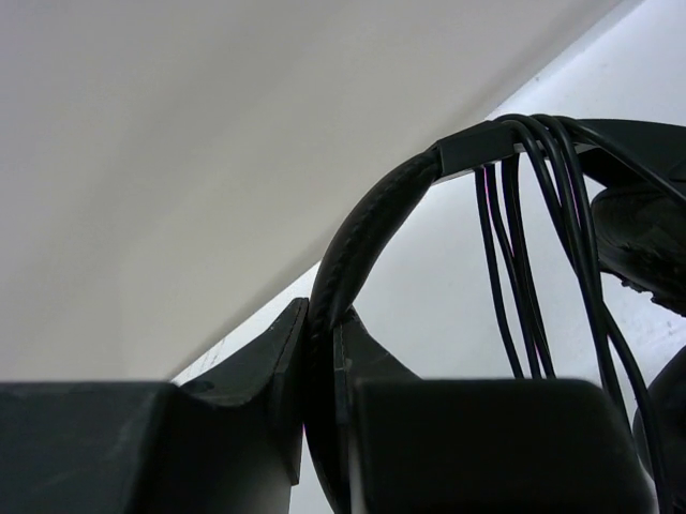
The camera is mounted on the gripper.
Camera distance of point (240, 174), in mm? It's roughly 454mm from the lens.
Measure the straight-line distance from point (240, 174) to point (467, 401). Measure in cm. It's about 45.2cm.
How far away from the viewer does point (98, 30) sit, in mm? 311mm from the camera.
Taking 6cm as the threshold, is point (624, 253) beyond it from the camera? yes
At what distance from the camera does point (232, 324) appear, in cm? Somewhere near 63.9cm.
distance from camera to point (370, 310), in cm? Looks like 51.6cm.
